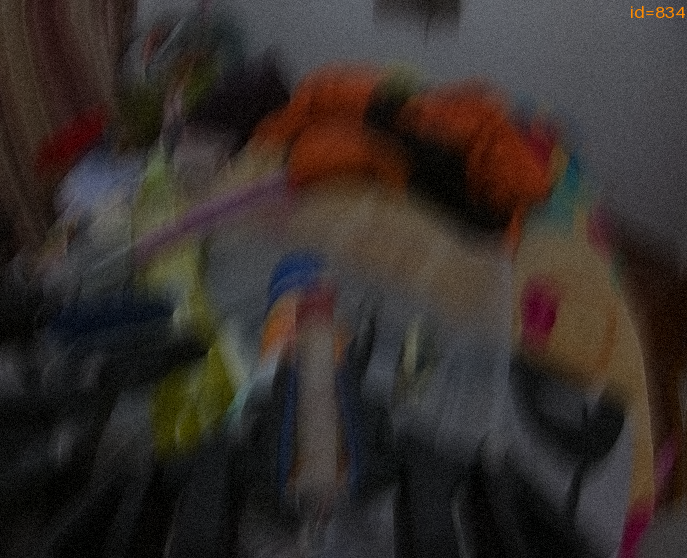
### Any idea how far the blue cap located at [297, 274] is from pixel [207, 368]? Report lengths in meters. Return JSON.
{"value_m": 0.078}

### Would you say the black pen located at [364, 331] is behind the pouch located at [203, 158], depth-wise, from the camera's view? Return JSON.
{"value": false}

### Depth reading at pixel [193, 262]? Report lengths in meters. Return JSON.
{"value_m": 0.169}

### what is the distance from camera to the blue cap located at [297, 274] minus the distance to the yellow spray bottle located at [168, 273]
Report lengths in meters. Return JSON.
{"value_m": 0.034}

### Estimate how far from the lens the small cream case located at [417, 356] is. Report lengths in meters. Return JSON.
{"value_m": 0.153}

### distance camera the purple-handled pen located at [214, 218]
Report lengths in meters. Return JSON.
{"value_m": 0.164}

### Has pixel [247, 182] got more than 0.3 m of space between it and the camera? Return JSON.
{"value": true}

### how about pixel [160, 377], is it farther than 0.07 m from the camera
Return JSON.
{"value": true}

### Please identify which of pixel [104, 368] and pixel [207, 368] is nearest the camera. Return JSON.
{"value": "pixel [104, 368]"}

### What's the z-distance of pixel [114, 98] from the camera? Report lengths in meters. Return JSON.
{"value_m": 1.267}

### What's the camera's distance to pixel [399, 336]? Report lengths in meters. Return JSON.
{"value_m": 0.202}

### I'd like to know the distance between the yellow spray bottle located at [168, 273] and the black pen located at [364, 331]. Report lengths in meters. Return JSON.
{"value_m": 0.119}

